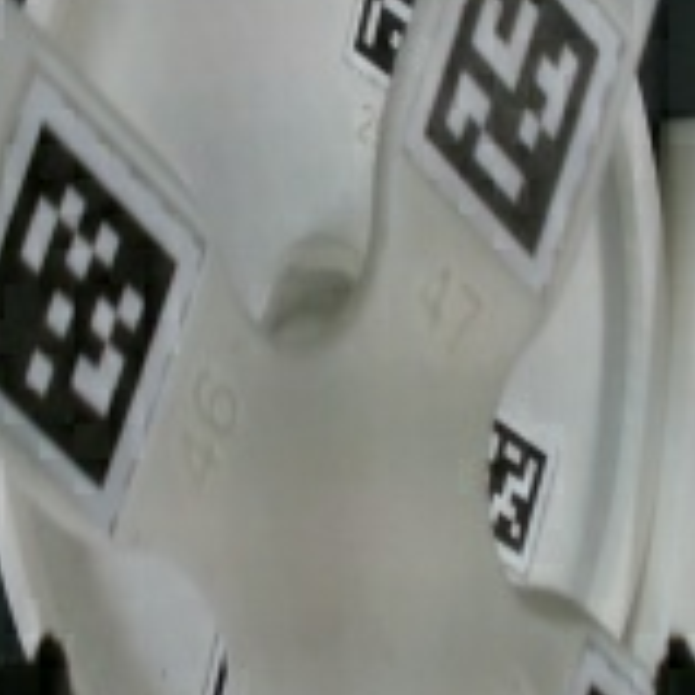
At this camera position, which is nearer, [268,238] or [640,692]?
[640,692]

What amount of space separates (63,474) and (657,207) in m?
0.170

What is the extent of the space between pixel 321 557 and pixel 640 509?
14.0cm

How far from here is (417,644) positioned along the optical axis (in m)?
0.103

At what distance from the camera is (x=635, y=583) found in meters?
0.210

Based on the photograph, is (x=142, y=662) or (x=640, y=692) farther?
(x=142, y=662)

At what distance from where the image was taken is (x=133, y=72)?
20.1cm

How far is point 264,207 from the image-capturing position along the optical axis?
20.6 cm

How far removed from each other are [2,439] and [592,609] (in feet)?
0.582

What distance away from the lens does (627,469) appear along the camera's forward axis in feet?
0.689

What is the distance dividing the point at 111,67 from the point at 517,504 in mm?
144

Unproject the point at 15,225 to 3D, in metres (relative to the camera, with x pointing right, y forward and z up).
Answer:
(-0.044, 0.090, 0.009)

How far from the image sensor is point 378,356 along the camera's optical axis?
101 mm

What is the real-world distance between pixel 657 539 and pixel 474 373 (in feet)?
0.417

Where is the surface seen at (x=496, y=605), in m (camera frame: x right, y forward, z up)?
(0.022, 0.105, -0.022)

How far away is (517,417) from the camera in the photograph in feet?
0.708

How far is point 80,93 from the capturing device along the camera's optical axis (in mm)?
91

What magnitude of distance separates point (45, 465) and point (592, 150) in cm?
8.1

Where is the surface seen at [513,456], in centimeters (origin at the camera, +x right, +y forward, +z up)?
(5.2, 21.7, -1.9)

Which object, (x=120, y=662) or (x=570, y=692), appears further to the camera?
(x=120, y=662)

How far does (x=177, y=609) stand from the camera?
0.706 ft
